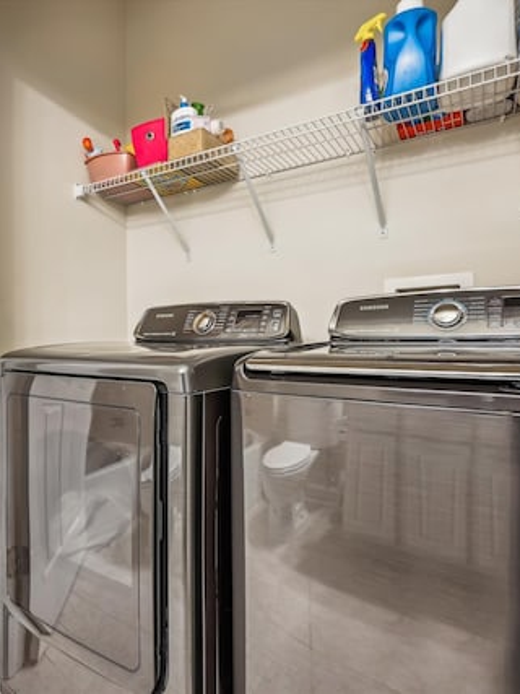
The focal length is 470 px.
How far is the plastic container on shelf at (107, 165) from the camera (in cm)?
188.5
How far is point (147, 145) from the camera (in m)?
1.773
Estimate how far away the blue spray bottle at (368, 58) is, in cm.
131.4
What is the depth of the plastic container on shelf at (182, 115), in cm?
168.8
